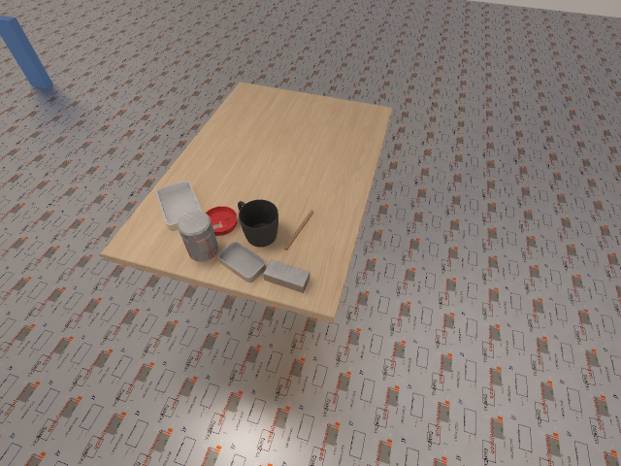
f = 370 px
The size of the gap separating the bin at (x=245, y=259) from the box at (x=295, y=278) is 10 mm.
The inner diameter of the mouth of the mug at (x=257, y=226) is 92 mm.
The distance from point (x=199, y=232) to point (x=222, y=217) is 172 mm.
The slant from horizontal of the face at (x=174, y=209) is 0 degrees.
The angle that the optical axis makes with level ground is 51 degrees.
